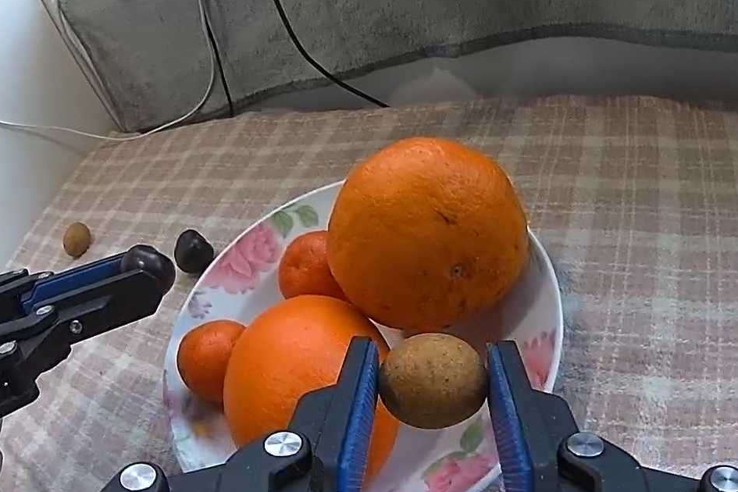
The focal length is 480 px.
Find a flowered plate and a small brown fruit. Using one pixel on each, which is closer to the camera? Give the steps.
Flowered plate: pixel (434, 469), depth ≈ 15.2 cm
Small brown fruit: pixel (434, 381), depth ≈ 11.3 cm
Compare the depths: 11.3 < 15.2
Answer: small brown fruit
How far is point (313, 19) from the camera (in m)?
0.343
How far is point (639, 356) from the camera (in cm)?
18.2
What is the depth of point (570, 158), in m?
0.273
